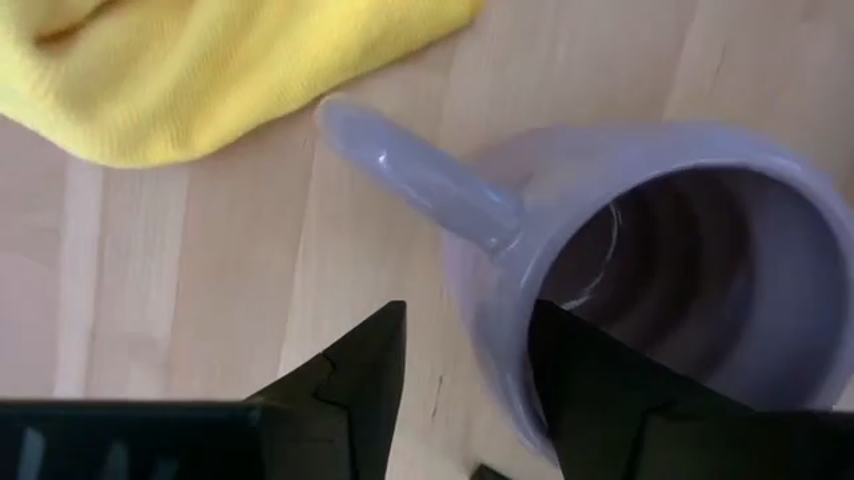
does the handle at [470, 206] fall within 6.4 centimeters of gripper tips yes
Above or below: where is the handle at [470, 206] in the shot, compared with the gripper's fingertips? above
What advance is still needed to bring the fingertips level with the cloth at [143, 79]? 4.4 centimeters
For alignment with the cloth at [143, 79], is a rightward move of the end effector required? no
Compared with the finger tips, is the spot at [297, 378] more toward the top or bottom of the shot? bottom
